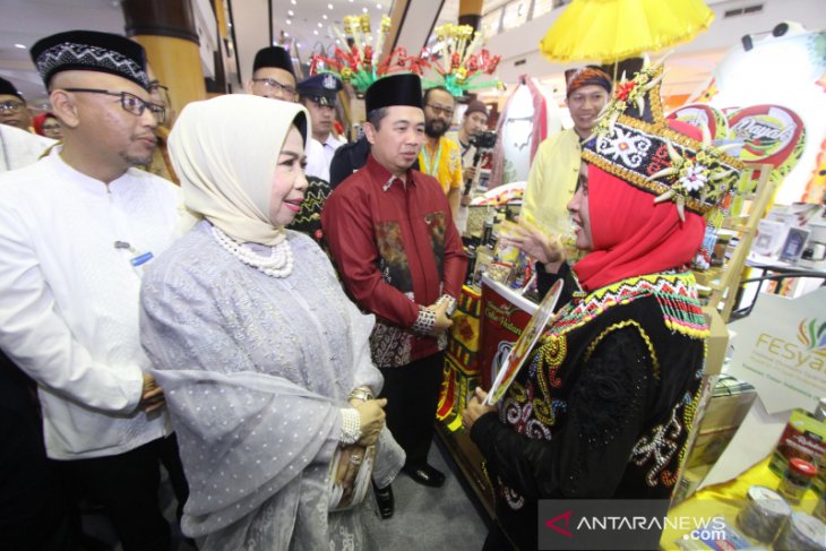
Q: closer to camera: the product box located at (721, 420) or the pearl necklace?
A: The pearl necklace.
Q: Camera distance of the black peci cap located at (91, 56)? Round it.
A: 90 centimetres.
